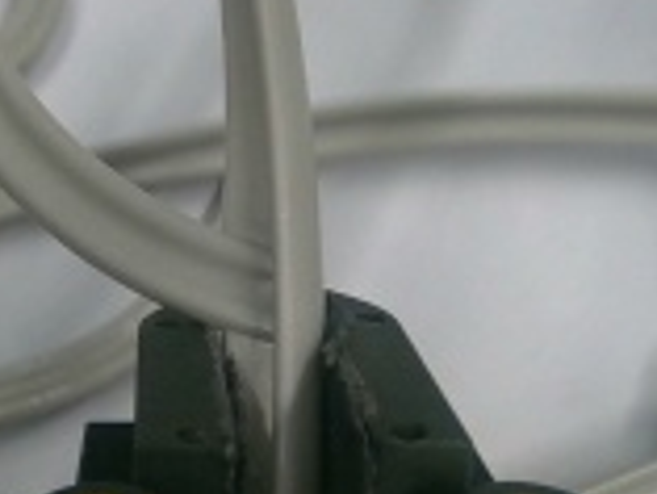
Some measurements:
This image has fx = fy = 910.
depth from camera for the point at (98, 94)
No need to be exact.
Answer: around 200 mm
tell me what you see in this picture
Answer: a dark gripper is at the bottom with a pale flat cable running up between its jaws, and more loops of cable lie on a whitish surface behind it.
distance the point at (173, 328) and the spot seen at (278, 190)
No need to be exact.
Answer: around 19 mm
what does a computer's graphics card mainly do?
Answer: renders images for the display
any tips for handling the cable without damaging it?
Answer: grip it gently and avoid sharp bends
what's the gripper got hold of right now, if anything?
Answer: it has a flat grey-beige cable between its dark jaws.
